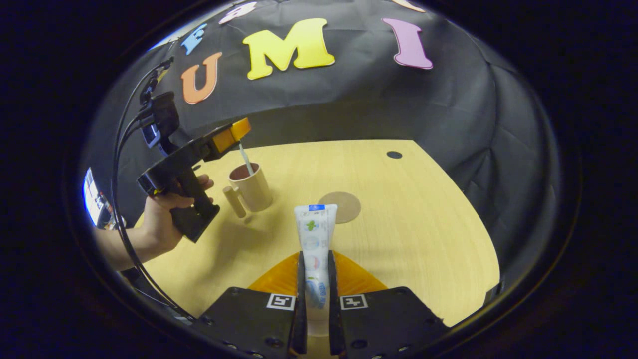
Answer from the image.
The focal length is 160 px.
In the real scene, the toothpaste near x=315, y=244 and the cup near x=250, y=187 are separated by 20.0cm, point to point.
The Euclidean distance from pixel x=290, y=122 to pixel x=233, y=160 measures 28.0cm.
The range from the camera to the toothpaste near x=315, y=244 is 13.3cm.
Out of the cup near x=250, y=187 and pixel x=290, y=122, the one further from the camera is pixel x=290, y=122.
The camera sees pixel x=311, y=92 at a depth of 47.4cm.
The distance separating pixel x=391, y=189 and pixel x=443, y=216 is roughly 14.2cm.
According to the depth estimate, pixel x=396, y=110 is 47.4cm from the camera.
